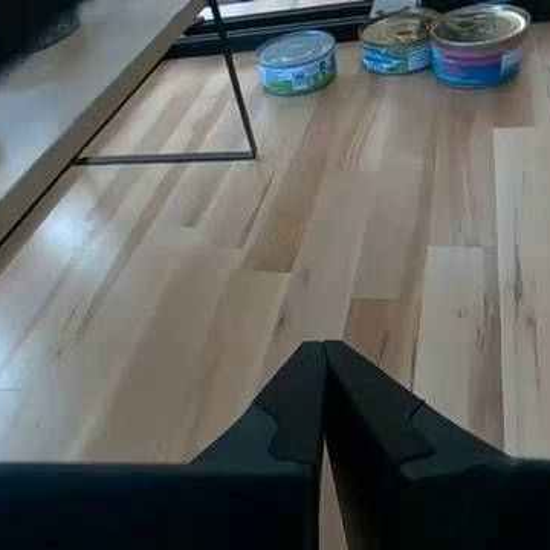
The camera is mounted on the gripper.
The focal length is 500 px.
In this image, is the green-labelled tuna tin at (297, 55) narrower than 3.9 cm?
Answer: No
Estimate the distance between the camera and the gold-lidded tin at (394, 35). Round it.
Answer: Close to 50 cm.
